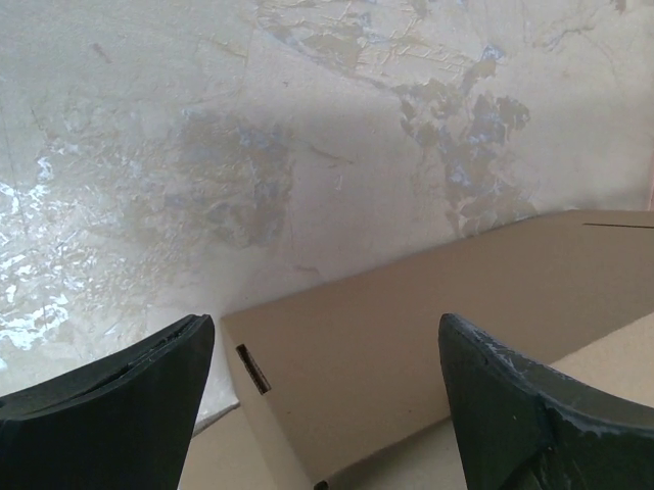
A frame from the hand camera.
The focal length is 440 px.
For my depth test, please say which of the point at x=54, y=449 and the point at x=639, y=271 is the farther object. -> Comparing the point at x=639, y=271 and the point at x=54, y=449, the more distant object is the point at x=639, y=271.
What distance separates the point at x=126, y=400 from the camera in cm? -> The point at x=126, y=400 sits 9.0 cm from the camera.
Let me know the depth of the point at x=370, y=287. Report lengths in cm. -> The point at x=370, y=287 has a depth from the camera of 28.4 cm.
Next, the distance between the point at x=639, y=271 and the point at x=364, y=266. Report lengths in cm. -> The direct distance between the point at x=639, y=271 and the point at x=364, y=266 works out to 16.9 cm.
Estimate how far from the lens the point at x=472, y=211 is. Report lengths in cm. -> The depth of the point at x=472, y=211 is 35.3 cm.
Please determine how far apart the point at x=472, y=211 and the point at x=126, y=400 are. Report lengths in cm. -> The 3D distance between the point at x=472, y=211 and the point at x=126, y=400 comes to 31.3 cm.
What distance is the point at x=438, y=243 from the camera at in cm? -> The depth of the point at x=438, y=243 is 34.4 cm.
